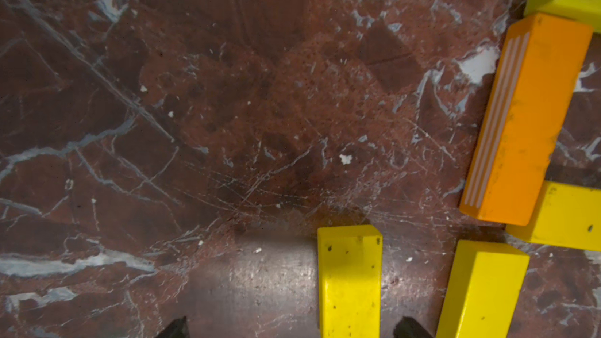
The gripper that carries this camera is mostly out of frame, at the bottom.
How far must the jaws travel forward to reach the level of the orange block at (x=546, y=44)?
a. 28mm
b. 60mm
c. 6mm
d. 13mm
b

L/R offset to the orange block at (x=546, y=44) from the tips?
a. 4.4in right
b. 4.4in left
a

